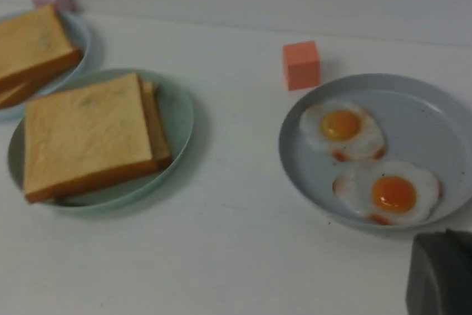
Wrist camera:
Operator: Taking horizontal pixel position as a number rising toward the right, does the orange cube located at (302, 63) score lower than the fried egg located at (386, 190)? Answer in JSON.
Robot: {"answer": "yes"}
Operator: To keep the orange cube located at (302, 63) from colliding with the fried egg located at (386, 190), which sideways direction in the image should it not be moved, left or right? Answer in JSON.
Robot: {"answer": "right"}
